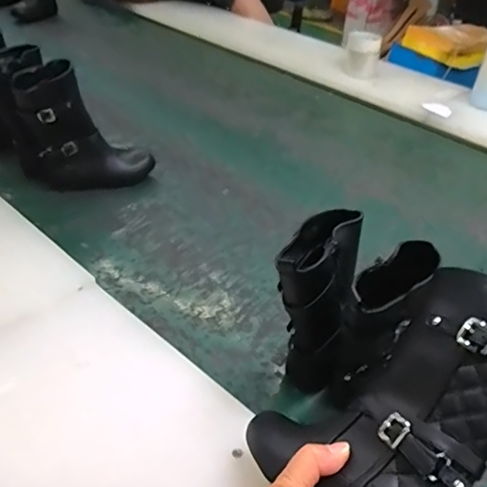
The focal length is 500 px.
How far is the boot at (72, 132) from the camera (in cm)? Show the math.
Edge pixels: (16, 73), (119, 188)
True size ≈ 25.1 cm
Size in the image = √((119 - 16)² + (188 - 73)²) = 154 px
Distance = focal length × true size / size in the image = 500 × 25.1 / 154 = 81.5 cm
